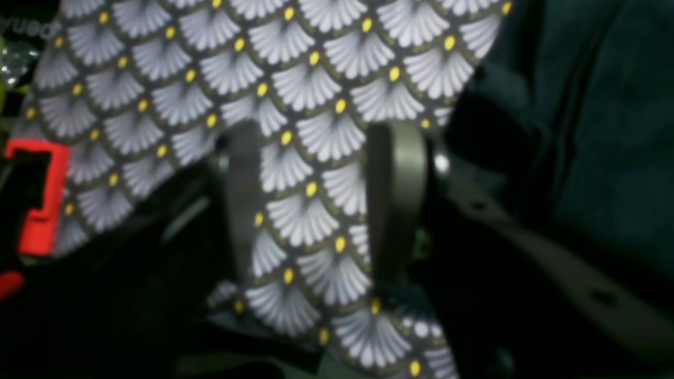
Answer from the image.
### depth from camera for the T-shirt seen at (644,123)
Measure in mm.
Close to 157 mm.

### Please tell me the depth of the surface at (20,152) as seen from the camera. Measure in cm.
The depth is 19.0 cm.

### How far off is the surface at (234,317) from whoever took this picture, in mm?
The depth is 177 mm.

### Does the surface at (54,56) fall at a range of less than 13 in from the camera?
Yes.

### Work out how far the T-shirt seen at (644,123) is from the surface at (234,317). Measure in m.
About 0.185 m.

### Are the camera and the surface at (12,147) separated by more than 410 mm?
No.

